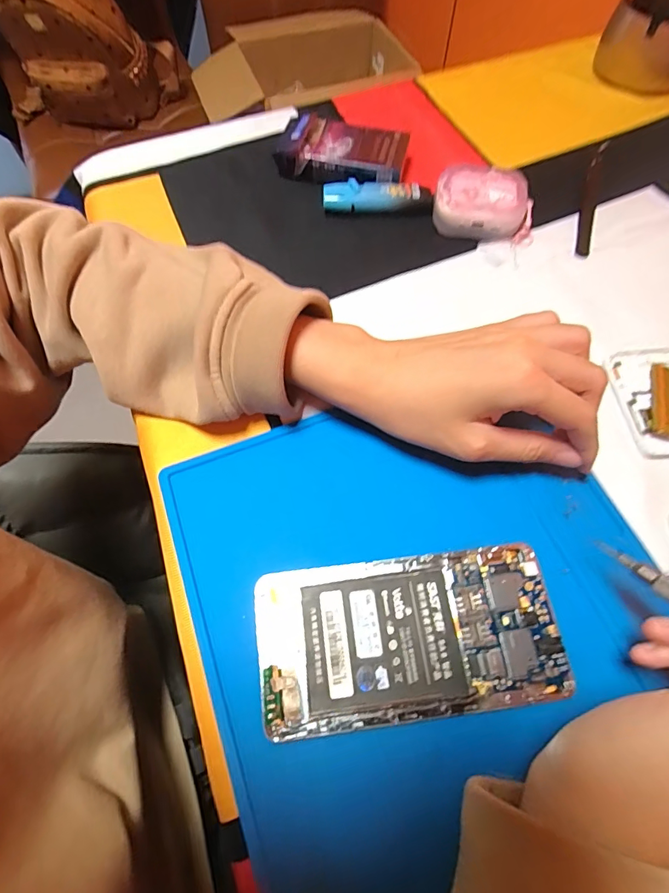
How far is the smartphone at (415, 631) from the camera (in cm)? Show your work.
Edge pixels: (258, 661), (555, 618)
True size across the view ≈ 14.4 cm
Apparent size = √((555 − 258)² + (661 − 618)²) = 300 px
Focal length ≈ 440 px
Distance = focal length × true size / apparent size = 440 × 14.4 / 300 = 21.1 cm
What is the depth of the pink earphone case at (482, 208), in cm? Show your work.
Edge pixels: (433, 203), (532, 203)
True size across the view ≈ 7.4 cm
Apparent size = 532 − 433 = 99 px
Distance = focal length × true size / apparent size = 440 × 7.4 / 99 = 32.9 cm
